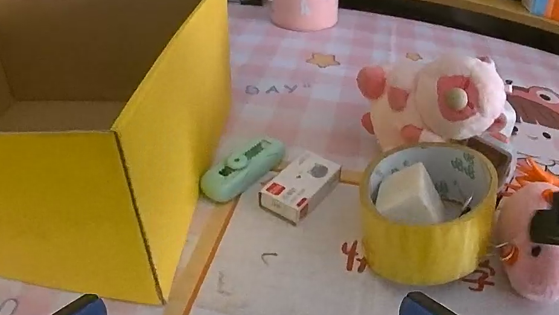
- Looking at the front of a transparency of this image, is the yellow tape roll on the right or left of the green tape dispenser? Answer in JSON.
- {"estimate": "right"}
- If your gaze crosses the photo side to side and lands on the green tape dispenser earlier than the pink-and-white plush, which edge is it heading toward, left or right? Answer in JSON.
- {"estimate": "right"}
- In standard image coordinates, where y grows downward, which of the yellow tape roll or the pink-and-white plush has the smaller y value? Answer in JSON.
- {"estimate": "the pink-and-white plush"}
